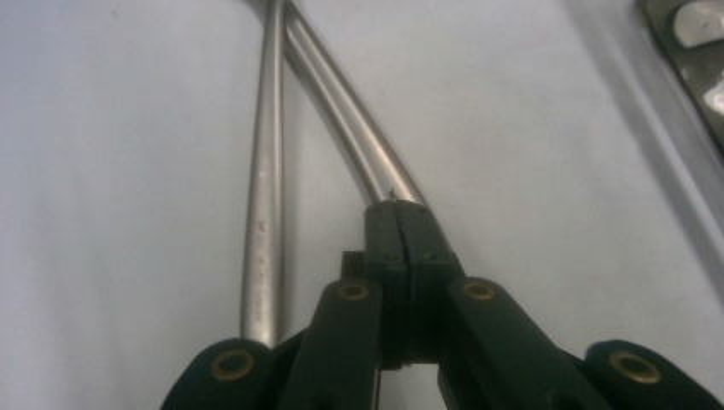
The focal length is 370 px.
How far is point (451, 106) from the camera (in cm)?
12.8
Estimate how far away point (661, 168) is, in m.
0.12
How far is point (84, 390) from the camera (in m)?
0.11
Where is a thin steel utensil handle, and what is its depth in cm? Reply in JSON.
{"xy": [262, 269], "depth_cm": 10.9}
